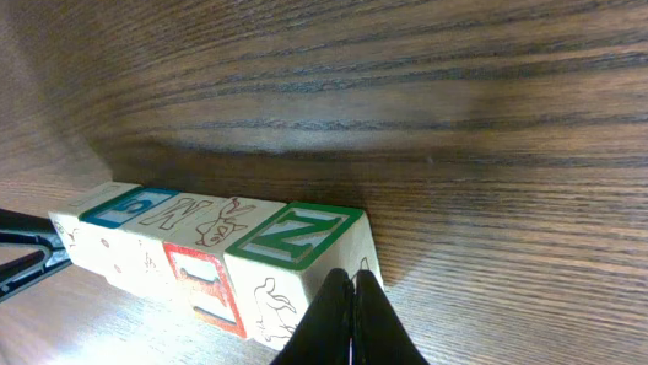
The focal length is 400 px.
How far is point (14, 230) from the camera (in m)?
0.173
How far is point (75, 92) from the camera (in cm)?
18.7
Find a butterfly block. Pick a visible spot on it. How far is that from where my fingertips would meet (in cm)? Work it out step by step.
Where the fingertips would meet: at (347, 289), depth ≈ 9.5 cm
Butterfly block: at (312, 240), depth ≈ 10.7 cm
Ahead = object depth − fingertip depth = 10.7 − 9.5 = 1.2 cm
Right of the fingertips ≈ -1.0 cm
Down from the fingertips ≈ -0.9 cm
Straight-line distance = √(ahead² + right² + down²) = √(1.2² + (-1.0)² + (-0.9)²) = 1.8 cm
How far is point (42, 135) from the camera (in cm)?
22.9
